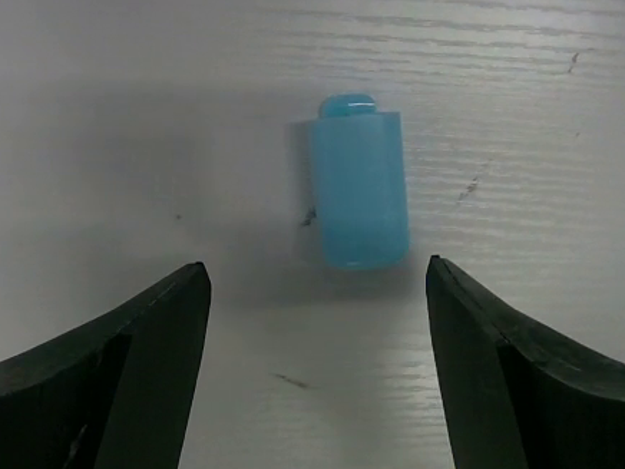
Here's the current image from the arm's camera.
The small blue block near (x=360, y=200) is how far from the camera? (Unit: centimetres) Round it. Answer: I'd estimate 14 centimetres.
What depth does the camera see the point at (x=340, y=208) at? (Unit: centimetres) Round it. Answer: Somewhere near 15 centimetres.
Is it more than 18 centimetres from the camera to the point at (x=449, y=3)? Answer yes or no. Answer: No.
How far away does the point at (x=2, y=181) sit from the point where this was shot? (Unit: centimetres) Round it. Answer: Around 15 centimetres.
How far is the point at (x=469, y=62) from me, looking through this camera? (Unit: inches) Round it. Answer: 6 inches from the camera.
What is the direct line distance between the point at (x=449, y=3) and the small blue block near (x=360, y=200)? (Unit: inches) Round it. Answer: They're about 2 inches apart.
